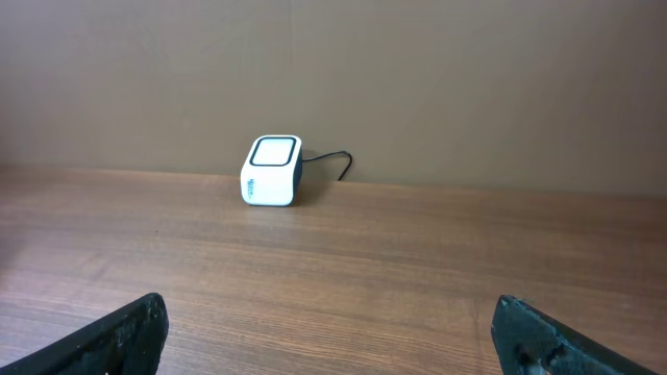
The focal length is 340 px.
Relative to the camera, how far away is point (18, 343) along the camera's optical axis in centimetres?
32.7

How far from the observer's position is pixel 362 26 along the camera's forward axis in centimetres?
55.3

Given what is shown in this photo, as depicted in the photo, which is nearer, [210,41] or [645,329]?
[645,329]

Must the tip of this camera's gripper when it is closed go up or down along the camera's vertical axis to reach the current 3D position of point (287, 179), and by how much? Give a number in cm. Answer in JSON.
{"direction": "up", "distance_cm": 4.6}

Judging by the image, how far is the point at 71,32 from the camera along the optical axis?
2.158ft

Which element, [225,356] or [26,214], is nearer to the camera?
[225,356]

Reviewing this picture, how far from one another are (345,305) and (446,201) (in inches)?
11.46

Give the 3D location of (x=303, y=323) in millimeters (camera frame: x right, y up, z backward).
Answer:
(-27, -137, -338)

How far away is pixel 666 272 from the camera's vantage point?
1.276 feet

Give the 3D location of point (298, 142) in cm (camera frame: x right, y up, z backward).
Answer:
(-5.6, 7.9, -60.3)

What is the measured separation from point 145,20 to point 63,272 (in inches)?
18.10

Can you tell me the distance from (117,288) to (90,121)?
0.513 m

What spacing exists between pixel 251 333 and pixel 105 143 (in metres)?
0.650

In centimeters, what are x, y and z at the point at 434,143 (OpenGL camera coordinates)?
(18.7, 7.8, -61.0)

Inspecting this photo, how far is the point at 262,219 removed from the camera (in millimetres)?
531

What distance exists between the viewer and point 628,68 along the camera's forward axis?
503 mm

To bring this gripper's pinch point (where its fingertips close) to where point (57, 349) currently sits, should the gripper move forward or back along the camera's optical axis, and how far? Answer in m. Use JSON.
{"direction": "back", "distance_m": 0.033}

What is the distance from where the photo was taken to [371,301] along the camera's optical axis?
362 mm

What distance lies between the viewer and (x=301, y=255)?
441 millimetres

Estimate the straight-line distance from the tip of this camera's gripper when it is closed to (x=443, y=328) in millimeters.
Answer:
275

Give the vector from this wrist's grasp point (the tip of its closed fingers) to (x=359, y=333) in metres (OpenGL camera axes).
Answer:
(0.028, -0.107, -0.229)

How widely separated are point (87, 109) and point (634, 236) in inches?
39.61

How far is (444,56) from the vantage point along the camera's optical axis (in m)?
0.548

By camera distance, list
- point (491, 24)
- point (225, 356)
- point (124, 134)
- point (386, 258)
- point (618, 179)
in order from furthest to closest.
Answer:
point (124, 134), point (618, 179), point (491, 24), point (386, 258), point (225, 356)

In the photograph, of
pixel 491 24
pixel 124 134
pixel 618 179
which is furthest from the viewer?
pixel 124 134

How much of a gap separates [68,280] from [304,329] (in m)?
0.308

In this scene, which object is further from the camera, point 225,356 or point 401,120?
point 401,120
